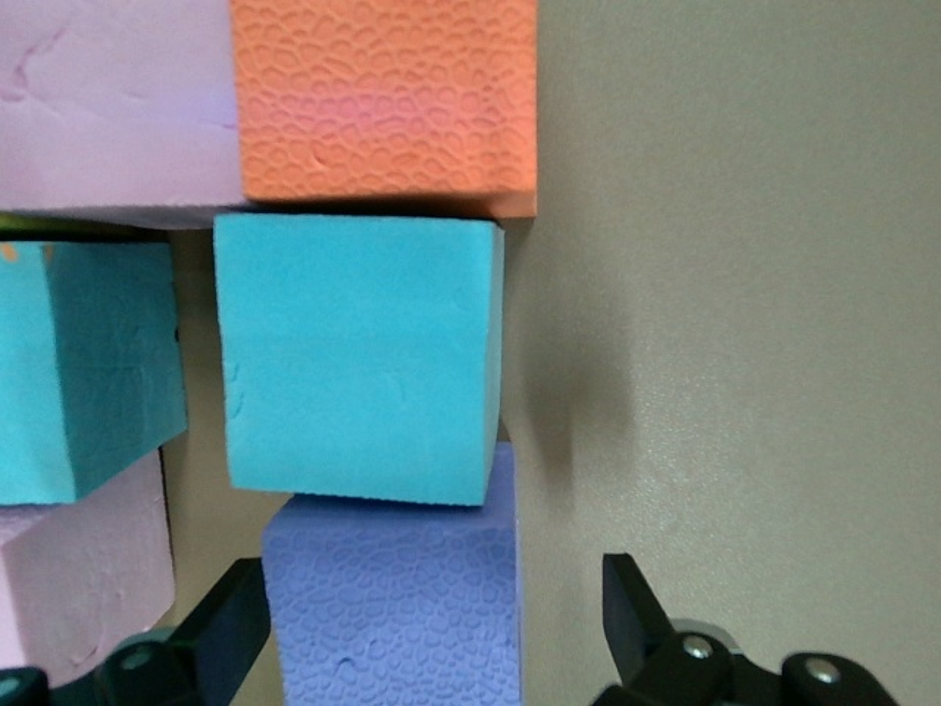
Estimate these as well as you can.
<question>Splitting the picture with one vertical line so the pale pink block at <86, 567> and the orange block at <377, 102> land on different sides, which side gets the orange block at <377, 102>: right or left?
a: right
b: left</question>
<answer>a</answer>
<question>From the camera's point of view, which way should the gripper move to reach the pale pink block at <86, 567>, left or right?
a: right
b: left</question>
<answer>b</answer>
